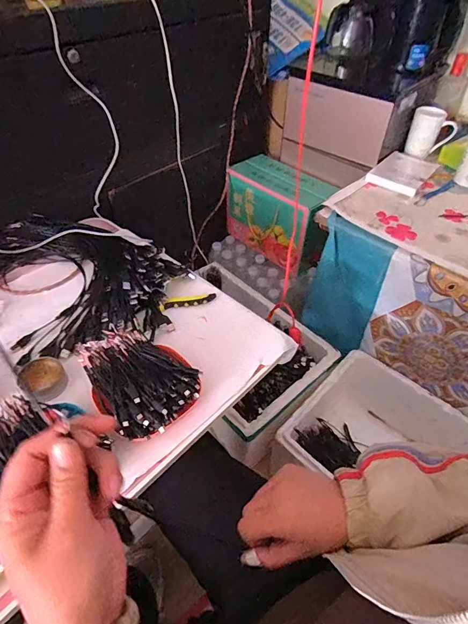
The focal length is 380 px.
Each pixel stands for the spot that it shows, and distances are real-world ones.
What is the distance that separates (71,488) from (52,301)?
0.532 meters

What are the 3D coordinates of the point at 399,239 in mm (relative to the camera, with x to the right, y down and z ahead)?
(350, -153, 798)

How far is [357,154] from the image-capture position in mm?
1010

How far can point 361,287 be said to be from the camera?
896 mm

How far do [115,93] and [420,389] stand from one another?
3.230ft

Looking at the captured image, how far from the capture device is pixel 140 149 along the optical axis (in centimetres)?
92.5

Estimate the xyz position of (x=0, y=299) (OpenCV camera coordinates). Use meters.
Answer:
(-0.429, -0.022, 0.693)

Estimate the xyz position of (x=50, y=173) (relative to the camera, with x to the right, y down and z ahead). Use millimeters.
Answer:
(-382, -288, 787)

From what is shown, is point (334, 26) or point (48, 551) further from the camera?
point (334, 26)

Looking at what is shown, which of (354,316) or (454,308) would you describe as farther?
(354,316)

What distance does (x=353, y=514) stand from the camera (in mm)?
354

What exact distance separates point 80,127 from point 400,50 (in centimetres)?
78.6

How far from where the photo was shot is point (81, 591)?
21.5 centimetres

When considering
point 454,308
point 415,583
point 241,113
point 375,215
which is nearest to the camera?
point 415,583

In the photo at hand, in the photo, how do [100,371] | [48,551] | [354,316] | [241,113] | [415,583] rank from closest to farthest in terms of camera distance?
1. [48,551]
2. [415,583]
3. [100,371]
4. [354,316]
5. [241,113]

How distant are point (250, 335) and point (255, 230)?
25.09 inches

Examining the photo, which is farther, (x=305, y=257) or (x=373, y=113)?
(x=305, y=257)

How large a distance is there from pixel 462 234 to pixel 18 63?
3.054 feet

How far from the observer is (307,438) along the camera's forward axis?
89.4cm

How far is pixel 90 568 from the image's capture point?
0.222 meters

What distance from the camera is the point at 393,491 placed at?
1.124 ft

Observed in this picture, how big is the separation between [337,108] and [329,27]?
253mm

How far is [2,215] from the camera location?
30.09 inches
